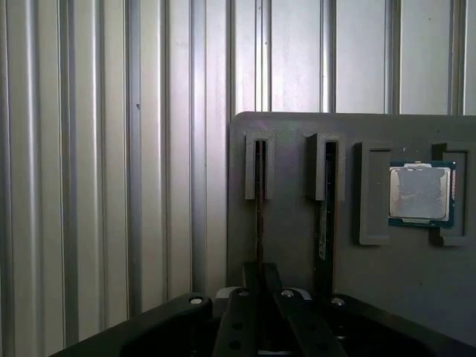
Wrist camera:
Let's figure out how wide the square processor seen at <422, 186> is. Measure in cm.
3.3 cm

